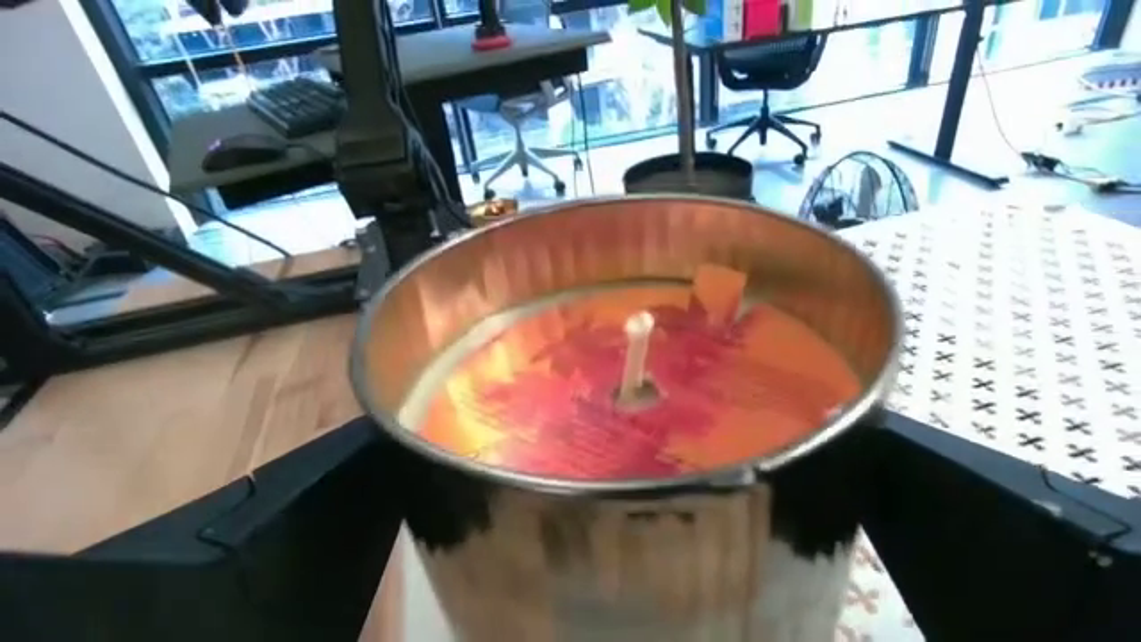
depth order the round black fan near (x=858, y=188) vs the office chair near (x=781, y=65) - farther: the office chair
